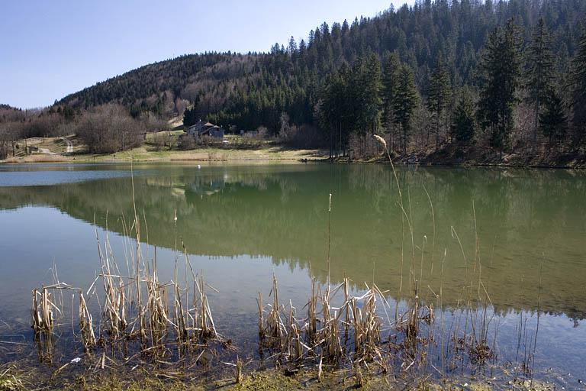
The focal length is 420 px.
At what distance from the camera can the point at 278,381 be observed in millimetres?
5094

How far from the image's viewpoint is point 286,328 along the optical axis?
6.43m

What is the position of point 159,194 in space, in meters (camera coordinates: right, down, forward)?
(-8.59, -0.07, 26.80)

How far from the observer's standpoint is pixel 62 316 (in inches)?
269

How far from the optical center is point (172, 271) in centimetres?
1033

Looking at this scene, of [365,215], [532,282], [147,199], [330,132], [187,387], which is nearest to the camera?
[187,387]

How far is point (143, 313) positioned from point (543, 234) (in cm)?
1330

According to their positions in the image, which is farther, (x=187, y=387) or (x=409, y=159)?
(x=409, y=159)

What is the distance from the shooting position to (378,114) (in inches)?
2489

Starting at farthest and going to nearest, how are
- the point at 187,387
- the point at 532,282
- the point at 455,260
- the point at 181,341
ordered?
the point at 455,260 > the point at 532,282 > the point at 181,341 > the point at 187,387

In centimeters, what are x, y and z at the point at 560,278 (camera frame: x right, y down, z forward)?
(593, 184, 927)

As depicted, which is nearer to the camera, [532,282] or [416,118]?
[532,282]

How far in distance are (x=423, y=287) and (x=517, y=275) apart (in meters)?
2.54

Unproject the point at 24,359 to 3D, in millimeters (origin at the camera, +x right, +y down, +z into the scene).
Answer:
(-3655, 2230, 5695)

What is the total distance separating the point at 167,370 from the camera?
5336 millimetres

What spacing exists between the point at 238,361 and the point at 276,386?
1.81 feet

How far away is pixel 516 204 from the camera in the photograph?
21.0 metres

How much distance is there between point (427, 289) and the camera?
8578 mm

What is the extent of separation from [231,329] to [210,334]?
0.50m

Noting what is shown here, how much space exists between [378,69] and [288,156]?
23123mm

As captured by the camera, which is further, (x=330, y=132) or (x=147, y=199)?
(x=330, y=132)

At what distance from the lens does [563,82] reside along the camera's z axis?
5303 cm

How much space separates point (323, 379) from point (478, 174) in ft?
124
